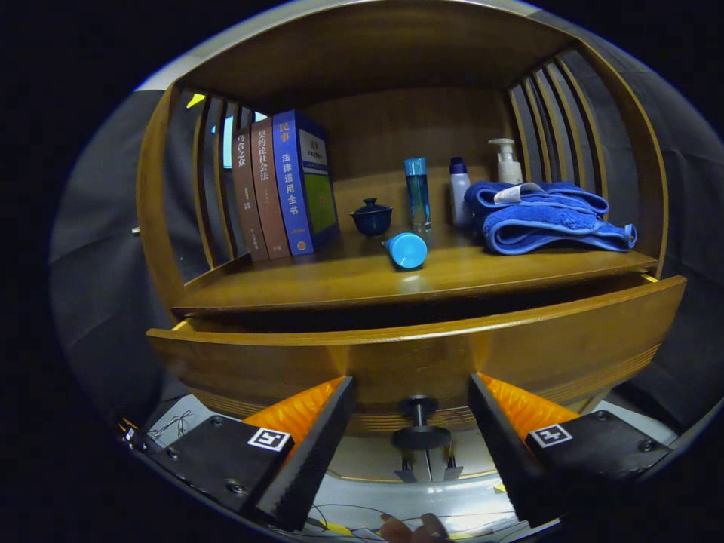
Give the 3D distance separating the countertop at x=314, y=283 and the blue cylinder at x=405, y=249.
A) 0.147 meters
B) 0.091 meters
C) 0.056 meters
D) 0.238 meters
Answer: B
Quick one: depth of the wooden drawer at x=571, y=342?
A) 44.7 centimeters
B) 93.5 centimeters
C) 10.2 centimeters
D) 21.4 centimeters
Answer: C
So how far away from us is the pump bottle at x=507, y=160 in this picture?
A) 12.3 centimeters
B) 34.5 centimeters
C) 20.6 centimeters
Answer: B
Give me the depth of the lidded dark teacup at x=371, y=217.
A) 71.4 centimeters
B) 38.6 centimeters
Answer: B
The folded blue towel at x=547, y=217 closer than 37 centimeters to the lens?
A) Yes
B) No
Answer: A
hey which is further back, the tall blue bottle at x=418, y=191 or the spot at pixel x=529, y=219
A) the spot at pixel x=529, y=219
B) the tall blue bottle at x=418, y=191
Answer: B
